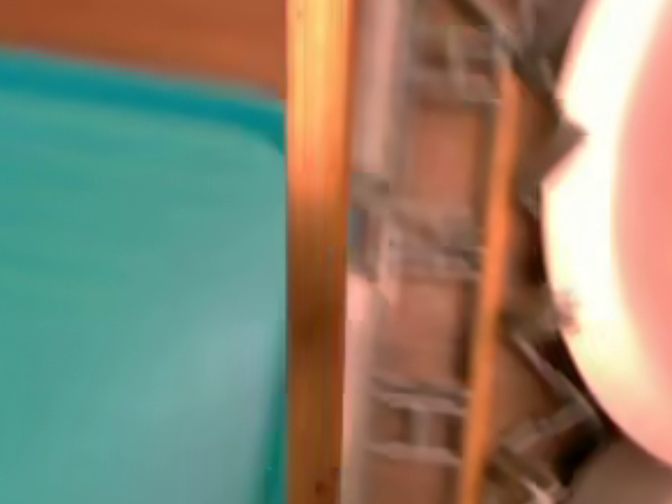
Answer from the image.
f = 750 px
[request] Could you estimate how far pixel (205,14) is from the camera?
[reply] 31.7 centimetres.
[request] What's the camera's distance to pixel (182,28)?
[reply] 31.6 centimetres.
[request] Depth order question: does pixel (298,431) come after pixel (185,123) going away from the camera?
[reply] No.
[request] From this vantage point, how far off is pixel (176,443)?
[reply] 28.9 centimetres.
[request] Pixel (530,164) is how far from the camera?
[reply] 27.5 centimetres.
